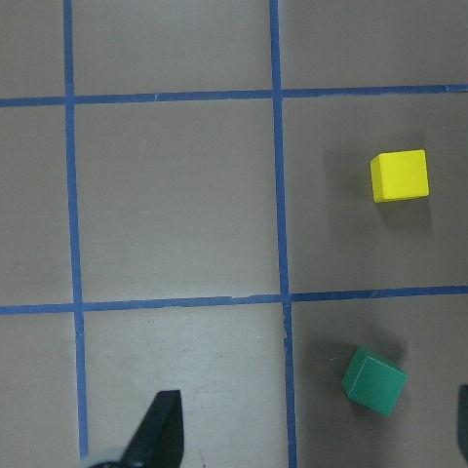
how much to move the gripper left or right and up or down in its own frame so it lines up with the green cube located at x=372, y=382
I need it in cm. It's 8.2 centimeters to the right and 13.4 centimeters down.
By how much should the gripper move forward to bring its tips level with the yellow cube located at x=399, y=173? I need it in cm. The yellow cube located at x=399, y=173 is 33.3 centimeters ahead.
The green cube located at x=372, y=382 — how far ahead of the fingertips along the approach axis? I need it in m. About 0.307 meters, forward only.
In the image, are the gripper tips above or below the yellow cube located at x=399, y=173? In the image, the gripper tips are below the yellow cube located at x=399, y=173.
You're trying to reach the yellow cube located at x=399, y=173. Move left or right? That's right.
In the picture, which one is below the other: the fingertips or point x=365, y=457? Point x=365, y=457 appears below the fingertips in the picture.
